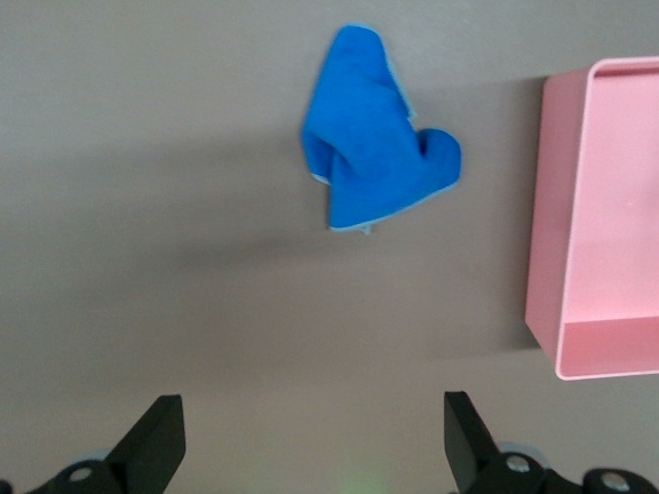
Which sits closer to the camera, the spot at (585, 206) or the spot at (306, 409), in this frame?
spot at (585, 206)

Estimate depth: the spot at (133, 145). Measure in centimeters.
48

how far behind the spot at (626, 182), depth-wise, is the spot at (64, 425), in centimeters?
11

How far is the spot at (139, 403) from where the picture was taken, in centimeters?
60

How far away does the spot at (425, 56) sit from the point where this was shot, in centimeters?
45

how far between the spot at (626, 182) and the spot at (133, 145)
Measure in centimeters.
56

